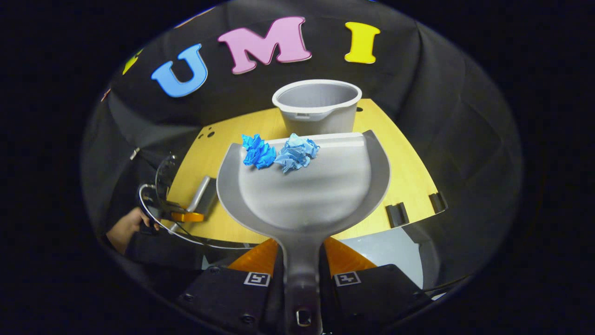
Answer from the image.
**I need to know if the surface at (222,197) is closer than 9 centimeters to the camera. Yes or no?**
No.

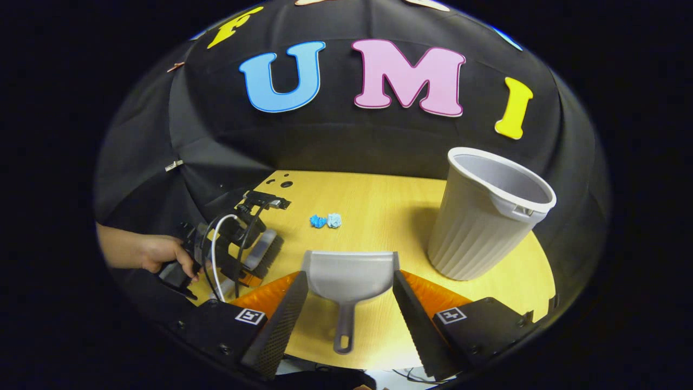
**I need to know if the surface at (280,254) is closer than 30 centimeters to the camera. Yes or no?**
No.

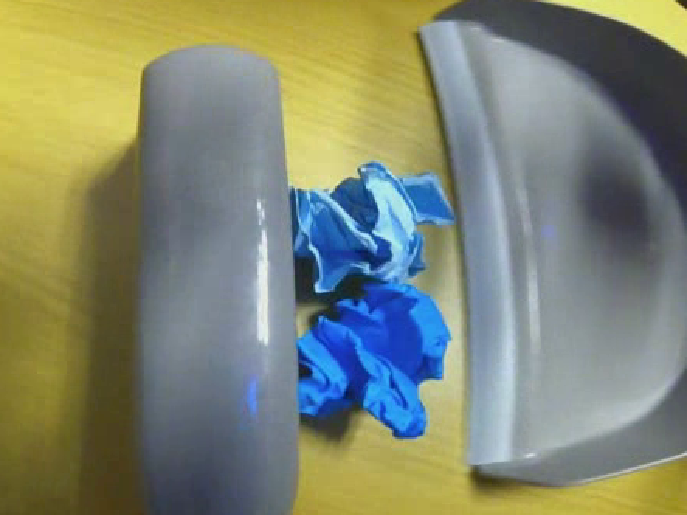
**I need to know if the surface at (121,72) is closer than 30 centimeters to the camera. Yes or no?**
Yes.

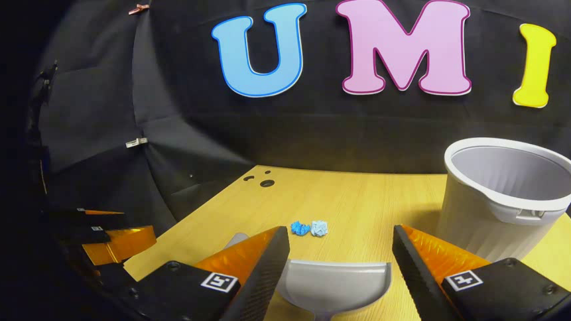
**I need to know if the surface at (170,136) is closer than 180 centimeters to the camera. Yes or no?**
Yes.

